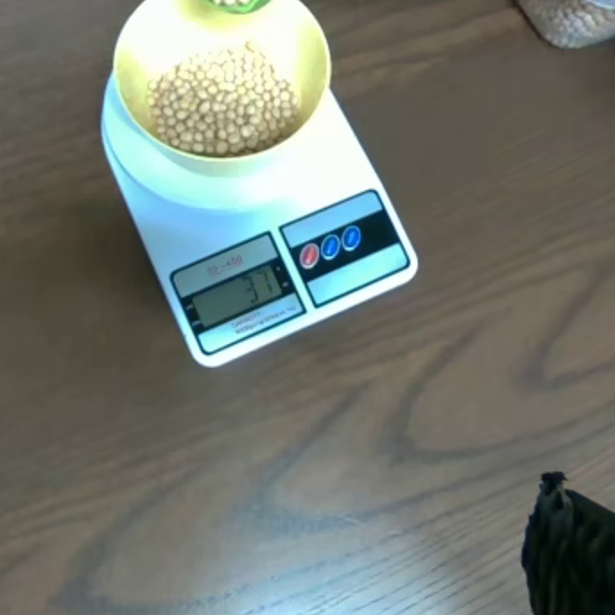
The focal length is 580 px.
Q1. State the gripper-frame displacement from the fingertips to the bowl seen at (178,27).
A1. left by 4.7 cm, then up by 7.4 cm, then forward by 31.3 cm

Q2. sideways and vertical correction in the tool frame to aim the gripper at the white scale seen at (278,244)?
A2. right by 1.3 cm, then down by 4.6 cm

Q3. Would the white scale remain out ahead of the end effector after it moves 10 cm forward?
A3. yep

